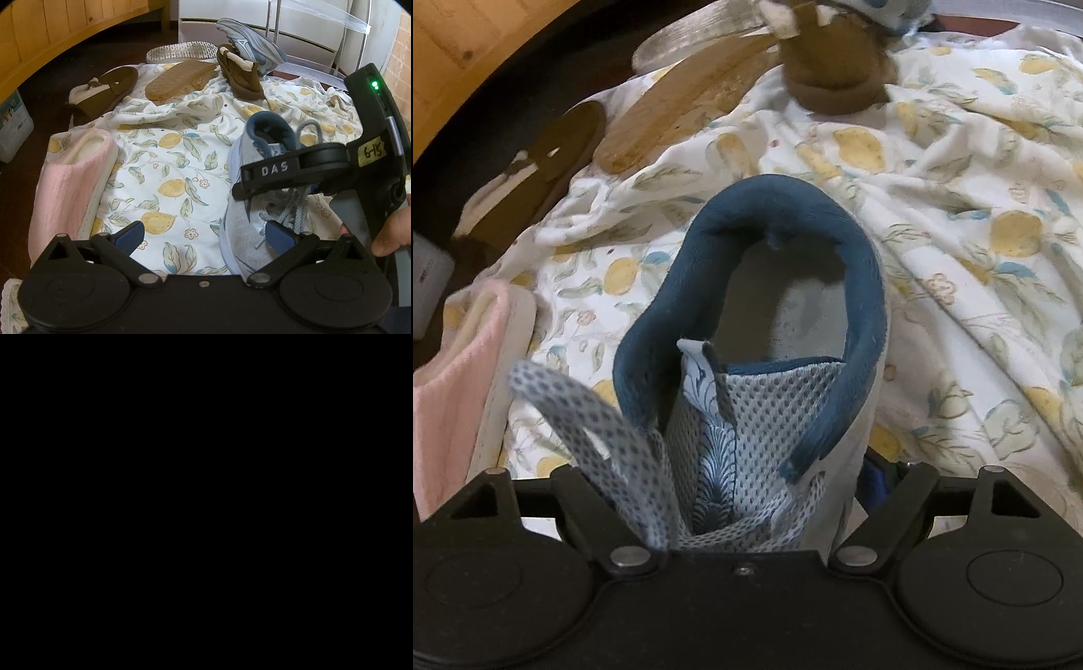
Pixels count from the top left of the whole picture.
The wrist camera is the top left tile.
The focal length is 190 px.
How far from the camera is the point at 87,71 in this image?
528 millimetres

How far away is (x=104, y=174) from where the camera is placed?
0.846 feet

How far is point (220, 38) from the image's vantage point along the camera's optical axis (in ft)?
2.145

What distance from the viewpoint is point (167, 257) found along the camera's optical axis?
0.712 ft

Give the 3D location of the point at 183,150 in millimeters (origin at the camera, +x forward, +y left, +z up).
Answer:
(320, 36, 42)

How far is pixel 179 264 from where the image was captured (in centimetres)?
21.3

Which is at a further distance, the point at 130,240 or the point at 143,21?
the point at 143,21

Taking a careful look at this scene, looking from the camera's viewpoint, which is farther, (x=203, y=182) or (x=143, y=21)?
(x=143, y=21)

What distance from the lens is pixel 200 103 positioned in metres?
0.329

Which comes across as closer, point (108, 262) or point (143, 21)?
point (108, 262)

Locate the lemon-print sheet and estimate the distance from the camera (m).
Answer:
(165, 159), 0.306 m

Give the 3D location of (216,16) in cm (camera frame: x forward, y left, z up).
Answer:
(56.1, -4.6, 62.3)

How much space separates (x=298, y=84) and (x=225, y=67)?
0.255 meters

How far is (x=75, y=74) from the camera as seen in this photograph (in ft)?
1.719

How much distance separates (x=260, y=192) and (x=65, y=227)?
0.704ft

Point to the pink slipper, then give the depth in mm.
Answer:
(69, 180), 180 mm

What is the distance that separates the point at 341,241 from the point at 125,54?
85.2 cm

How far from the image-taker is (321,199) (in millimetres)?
271

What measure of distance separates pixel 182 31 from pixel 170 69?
0.394 m
